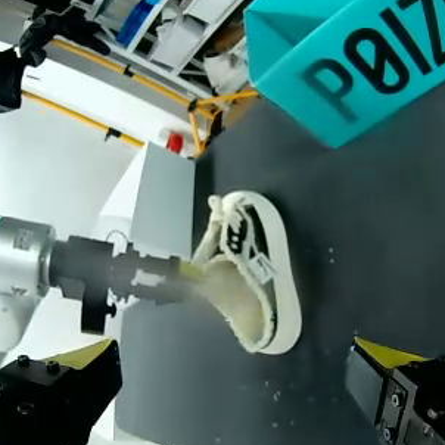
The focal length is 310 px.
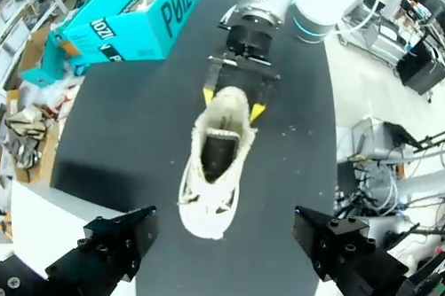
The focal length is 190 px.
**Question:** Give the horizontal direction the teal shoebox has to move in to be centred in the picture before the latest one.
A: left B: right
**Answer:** A

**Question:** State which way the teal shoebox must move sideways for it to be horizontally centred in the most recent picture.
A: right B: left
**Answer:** A

